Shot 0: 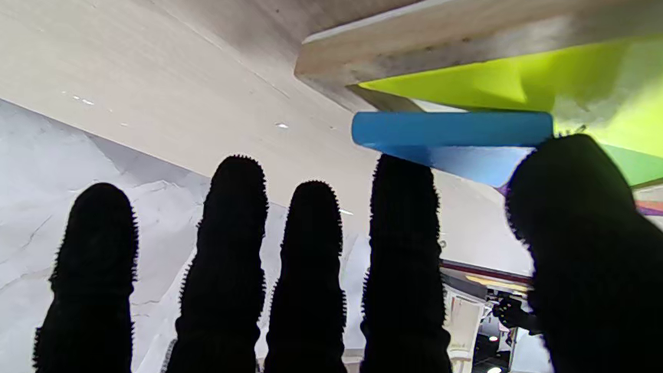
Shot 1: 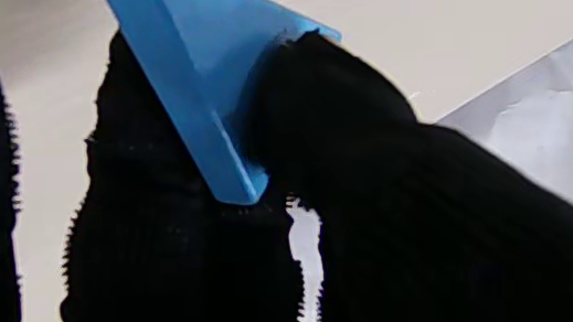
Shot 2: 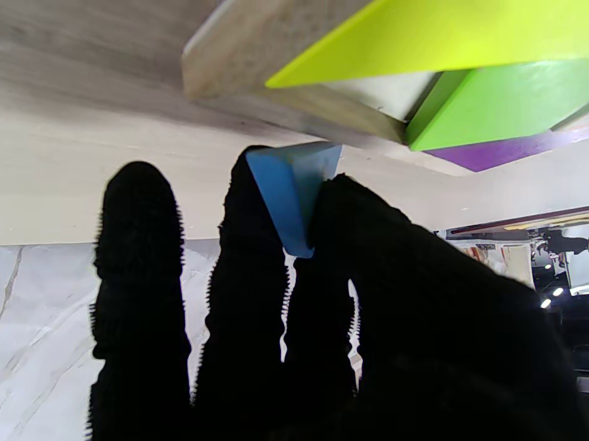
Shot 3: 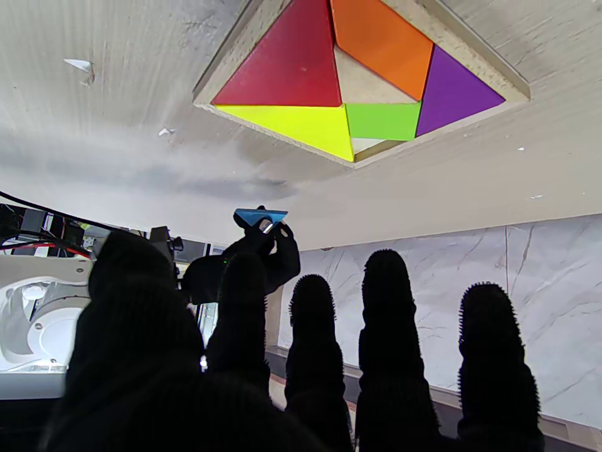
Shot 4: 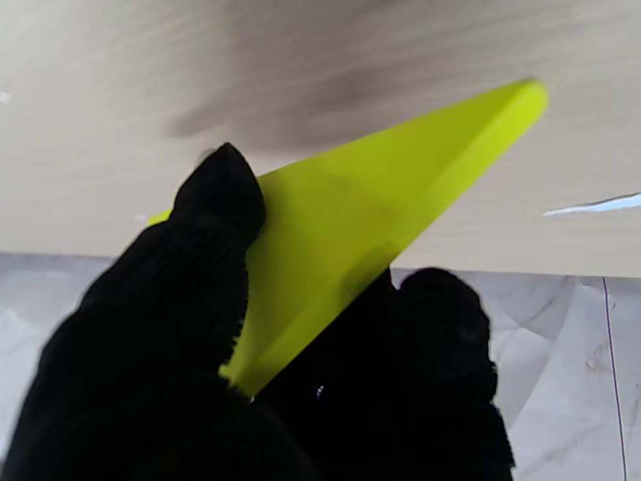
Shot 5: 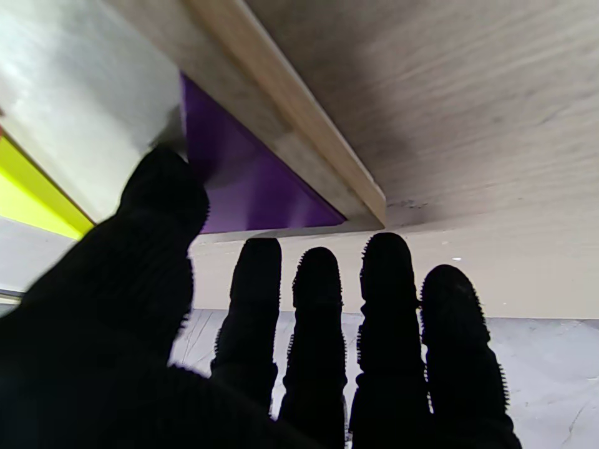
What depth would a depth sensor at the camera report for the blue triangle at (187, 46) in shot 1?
8.5 centimeters
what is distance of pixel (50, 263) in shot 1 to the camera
25.0 centimeters
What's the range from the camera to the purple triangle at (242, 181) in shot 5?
9.9 centimeters
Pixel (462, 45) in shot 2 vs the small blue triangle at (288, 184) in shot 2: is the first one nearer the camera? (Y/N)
Y
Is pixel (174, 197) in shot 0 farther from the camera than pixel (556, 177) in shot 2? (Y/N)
Y
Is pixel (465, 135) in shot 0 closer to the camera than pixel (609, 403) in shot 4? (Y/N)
Y
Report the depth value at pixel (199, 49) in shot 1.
8.7 centimeters
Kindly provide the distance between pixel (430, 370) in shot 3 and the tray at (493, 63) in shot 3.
57.2 centimeters
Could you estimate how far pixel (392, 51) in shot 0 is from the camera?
9.3 centimeters
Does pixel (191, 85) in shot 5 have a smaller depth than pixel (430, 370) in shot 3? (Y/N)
Y
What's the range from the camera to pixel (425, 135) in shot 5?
8.2 centimeters
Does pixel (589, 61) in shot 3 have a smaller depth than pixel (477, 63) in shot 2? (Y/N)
N
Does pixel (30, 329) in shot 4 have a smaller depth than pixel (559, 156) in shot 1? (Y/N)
Y
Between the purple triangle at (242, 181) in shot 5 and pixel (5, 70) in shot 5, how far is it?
5.7 centimeters
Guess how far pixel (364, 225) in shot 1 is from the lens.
6.9 centimeters
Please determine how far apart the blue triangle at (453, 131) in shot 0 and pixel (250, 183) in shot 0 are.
5.4 centimeters
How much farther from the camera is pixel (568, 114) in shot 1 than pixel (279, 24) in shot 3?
47.2 centimeters
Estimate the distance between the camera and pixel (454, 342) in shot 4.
8.0 centimeters
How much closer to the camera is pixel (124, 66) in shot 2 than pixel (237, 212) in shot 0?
3.4 centimeters
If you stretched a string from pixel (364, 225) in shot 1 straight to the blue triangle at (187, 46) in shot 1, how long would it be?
3.7 centimeters
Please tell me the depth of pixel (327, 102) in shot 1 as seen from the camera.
8.3 centimeters
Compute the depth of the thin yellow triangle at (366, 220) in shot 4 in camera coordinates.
8.9 centimeters
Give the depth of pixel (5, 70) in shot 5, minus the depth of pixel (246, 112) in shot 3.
-18.2 centimeters
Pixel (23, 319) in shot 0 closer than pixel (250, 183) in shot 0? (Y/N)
N
